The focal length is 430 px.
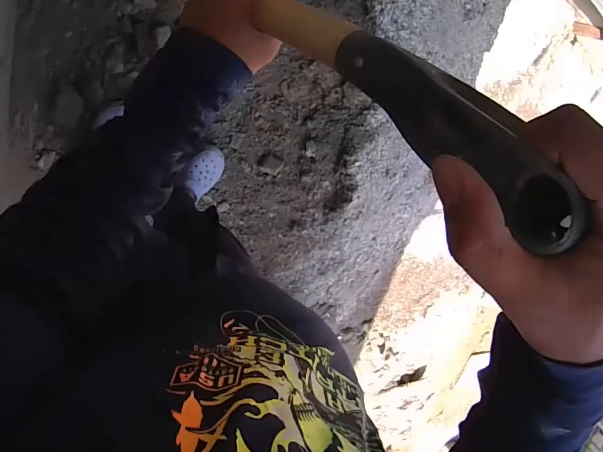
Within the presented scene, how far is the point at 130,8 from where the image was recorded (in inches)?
38.11

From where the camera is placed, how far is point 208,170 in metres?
1.265

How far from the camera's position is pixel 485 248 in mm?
138

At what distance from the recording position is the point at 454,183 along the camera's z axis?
0.481ft

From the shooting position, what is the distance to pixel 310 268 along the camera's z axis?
1483 mm

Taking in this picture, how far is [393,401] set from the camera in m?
2.397

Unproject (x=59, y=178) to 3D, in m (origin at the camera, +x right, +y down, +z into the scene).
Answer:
(-0.176, -0.040, 0.280)

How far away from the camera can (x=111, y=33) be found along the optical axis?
39.68 inches

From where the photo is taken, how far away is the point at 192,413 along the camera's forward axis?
0.196 metres

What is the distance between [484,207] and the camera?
13.9 cm
